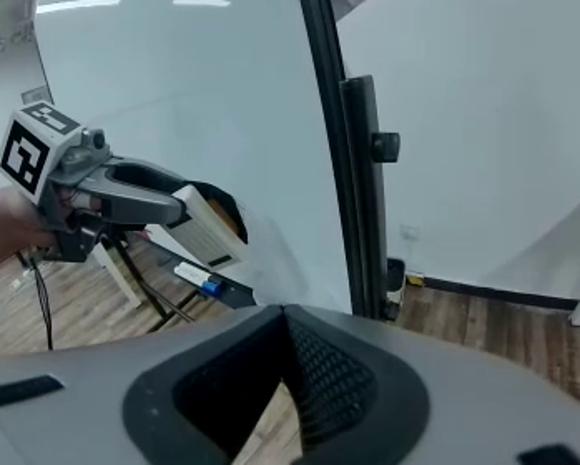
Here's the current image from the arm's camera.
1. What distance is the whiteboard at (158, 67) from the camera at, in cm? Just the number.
26.5
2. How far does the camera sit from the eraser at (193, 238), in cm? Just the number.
26.1
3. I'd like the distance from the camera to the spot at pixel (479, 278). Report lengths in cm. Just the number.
115.1
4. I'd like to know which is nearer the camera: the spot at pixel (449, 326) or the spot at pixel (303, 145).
spot at pixel (303, 145)
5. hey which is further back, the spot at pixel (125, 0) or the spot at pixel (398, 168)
spot at pixel (398, 168)
